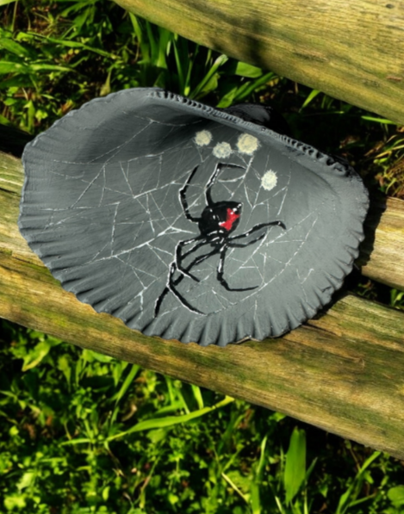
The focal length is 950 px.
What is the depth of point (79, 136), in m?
0.199
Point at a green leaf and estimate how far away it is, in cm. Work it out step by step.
Location: (171, 419)
Opposite edges: (107, 438), (233, 400)
Apparent span = sqrt((233 - 107)^2 + (438 - 400)^2) = 132 px
True span: about 3.8 cm
Depth = focal length * true span / apparent span = 950 * 3.8 / 132 = 27.3 cm
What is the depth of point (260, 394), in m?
0.222
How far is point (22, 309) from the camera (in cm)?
23.0
